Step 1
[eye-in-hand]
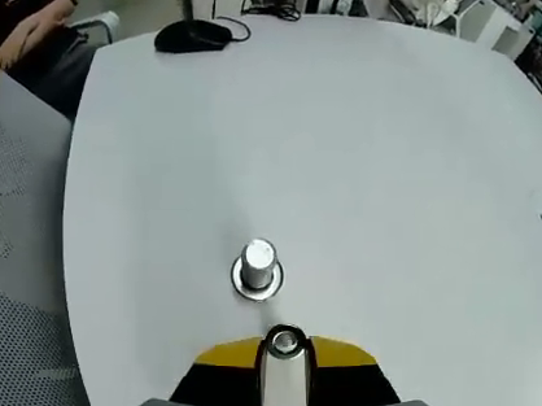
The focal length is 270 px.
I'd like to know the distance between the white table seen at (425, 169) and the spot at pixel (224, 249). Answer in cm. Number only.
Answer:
23.4
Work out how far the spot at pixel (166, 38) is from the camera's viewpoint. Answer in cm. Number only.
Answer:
32.0
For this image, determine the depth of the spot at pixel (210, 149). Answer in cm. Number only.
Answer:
25.7
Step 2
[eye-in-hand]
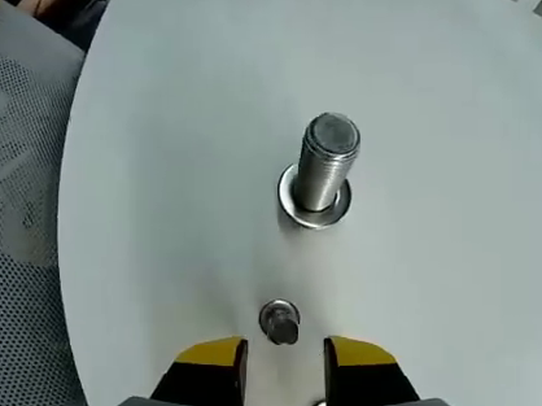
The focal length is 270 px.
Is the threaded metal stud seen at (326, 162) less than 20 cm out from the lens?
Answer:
yes
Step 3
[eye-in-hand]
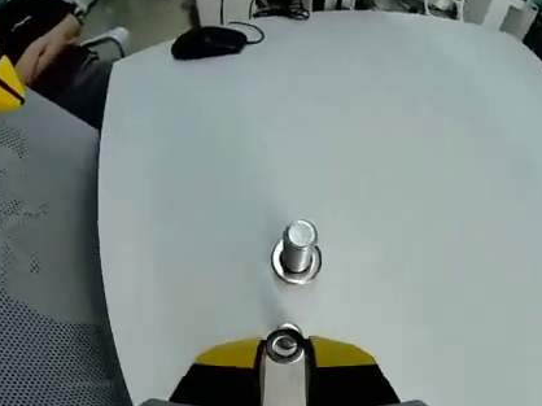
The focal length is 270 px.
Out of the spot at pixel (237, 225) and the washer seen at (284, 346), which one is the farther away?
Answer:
spot at pixel (237, 225)
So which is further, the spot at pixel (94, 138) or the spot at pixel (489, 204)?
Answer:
spot at pixel (94, 138)
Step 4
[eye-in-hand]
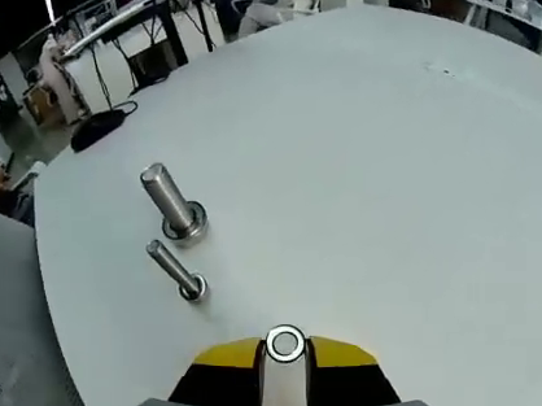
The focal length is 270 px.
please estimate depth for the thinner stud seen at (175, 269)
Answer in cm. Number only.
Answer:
14.5
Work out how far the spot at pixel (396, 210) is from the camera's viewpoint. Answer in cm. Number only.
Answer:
19.6
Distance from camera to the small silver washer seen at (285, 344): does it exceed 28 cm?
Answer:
no
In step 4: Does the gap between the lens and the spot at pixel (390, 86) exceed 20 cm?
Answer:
yes
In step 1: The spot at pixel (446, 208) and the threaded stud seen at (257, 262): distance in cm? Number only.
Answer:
22.9
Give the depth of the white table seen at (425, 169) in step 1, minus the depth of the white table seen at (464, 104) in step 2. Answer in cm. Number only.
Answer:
9.0
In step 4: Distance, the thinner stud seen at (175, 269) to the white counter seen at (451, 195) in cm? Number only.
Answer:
21.6
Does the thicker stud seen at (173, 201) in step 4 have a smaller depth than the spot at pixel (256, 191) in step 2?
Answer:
no
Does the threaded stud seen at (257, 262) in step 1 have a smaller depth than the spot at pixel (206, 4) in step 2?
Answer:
yes
